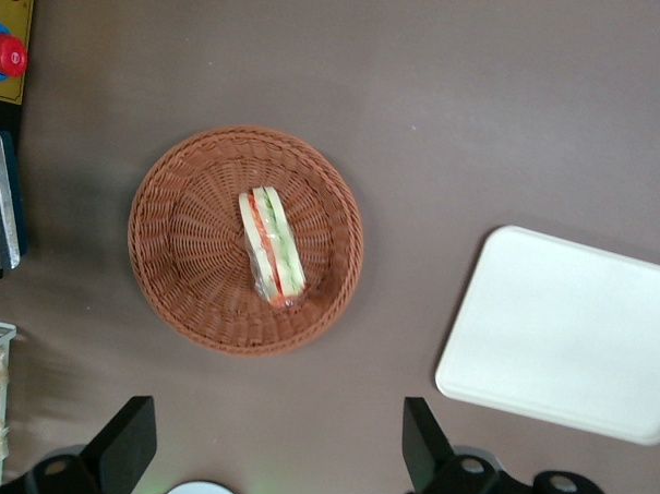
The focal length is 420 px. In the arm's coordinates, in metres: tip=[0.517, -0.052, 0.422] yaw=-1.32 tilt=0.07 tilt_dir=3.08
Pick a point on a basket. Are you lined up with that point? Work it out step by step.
Basket: pixel (247, 240)
Where the gripper would land: (309, 235)
Gap right in the picture ≈ -0.073 m
Gap up in the picture ≈ 0.003 m
Picture right, in the arm's axes = (cos(yaw), sin(yaw)) = (cos(-1.32), sin(-1.32)) = (0.248, -0.969)
Picture up, in the arm's axes = (-sin(yaw), cos(yaw)) = (0.969, 0.248)
Move = gap right * picture right + gap up * picture up = -0.073 * (0.248, -0.969) + 0.003 * (0.969, 0.248) = (-0.015, 0.071) m
New position = tip + move = (0.517, -0.052) + (-0.015, 0.071) = (0.502, 0.019) m
Distance to move = sqrt((-0.015)^2 + 0.071^2) = 0.073 m
Lined up (within 0.02 m)? 0.073 >= 0.02, so no
